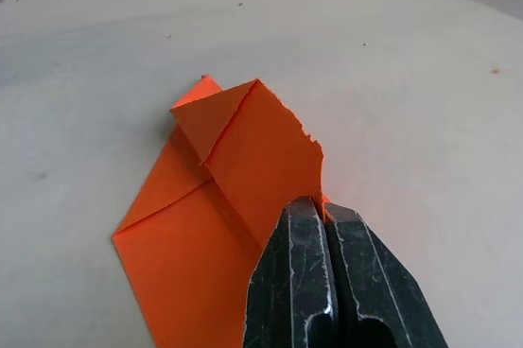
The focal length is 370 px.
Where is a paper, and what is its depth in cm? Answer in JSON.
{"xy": [238, 157], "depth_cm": 13.3}
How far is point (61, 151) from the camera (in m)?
0.162
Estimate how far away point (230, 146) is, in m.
0.137
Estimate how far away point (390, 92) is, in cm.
17.8
